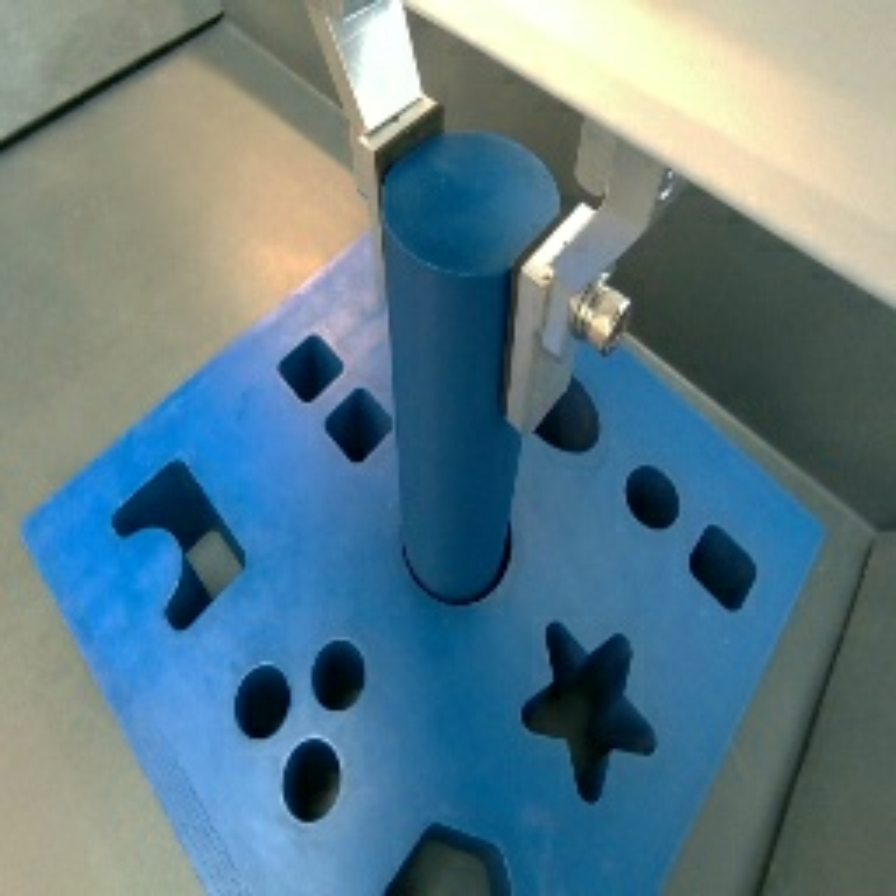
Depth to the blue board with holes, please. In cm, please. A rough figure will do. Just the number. 25
